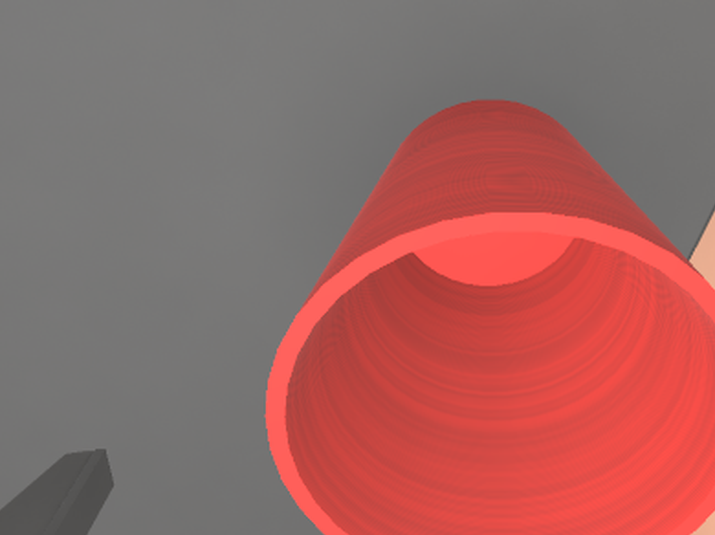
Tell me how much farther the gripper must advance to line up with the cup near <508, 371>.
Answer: I'd say 5.4 centimeters.
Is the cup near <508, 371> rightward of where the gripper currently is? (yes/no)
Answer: Yes.
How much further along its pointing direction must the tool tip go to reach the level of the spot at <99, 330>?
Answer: It's 9.0 centimeters.
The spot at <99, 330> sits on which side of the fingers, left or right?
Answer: I'm going with left.
